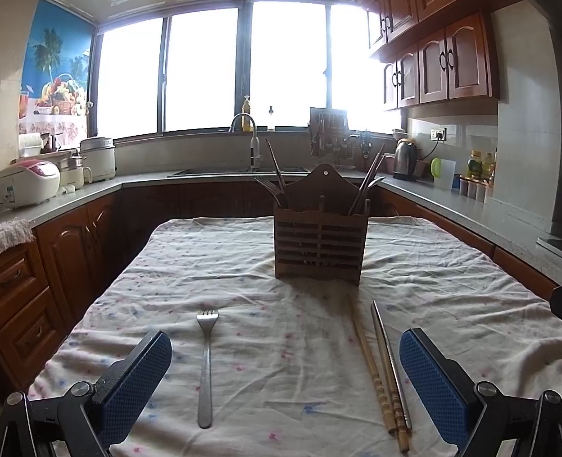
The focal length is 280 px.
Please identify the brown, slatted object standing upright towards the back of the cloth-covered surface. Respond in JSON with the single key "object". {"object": "utensil holder"}
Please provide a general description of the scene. The scene shows a kitchen with wooden cabinets, a long counter and bright windows above the sink. In the foreground, a surface covered with a wrinkled, pale patterned cloth holds a fork, several slender sticks and a wooden holder containing utensils. Two dark blue gripper fingers are visible at the lower edge of the view.
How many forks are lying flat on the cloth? There is one fork lying flat on the cloth.
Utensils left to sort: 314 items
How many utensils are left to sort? 314 items
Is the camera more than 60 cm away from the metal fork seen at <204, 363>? No
